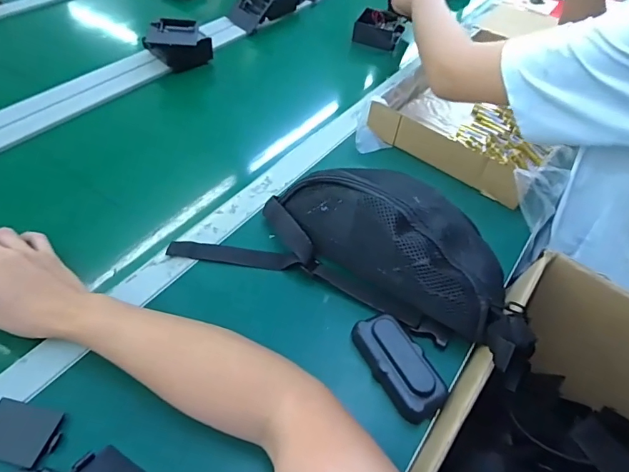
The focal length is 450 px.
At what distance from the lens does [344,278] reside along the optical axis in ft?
1.67

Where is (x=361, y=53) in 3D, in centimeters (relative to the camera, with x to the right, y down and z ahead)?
(10.0, -39.2, 97.2)

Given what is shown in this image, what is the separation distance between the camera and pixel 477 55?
0.64 metres

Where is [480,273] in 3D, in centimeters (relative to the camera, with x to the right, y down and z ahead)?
(16.7, 3.8, 45.1)

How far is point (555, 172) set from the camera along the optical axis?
0.60 meters

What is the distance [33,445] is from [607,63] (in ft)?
2.22

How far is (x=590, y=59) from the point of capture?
511 millimetres

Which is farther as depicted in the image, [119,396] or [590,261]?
[590,261]

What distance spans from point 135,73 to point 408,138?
0.48 m

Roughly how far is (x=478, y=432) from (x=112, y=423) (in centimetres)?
40.6

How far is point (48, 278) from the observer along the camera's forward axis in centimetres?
41.4

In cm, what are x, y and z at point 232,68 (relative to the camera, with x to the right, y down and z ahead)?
(-16.7, -34.2, 92.4)

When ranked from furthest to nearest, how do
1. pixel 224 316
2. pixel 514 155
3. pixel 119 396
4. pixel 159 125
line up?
pixel 159 125 → pixel 514 155 → pixel 224 316 → pixel 119 396

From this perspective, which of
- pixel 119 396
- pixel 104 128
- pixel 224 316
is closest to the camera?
pixel 119 396

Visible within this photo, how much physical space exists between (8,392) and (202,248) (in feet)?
0.73

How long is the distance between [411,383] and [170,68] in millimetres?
663

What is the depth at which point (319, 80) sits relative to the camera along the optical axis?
55.38 inches

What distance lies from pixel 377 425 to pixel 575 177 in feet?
1.44

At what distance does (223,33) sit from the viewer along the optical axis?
88.2 centimetres

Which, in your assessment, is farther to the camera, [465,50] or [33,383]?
[465,50]

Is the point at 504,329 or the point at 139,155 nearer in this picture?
the point at 504,329

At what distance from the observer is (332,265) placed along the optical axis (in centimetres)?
52.1

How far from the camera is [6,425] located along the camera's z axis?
375 mm
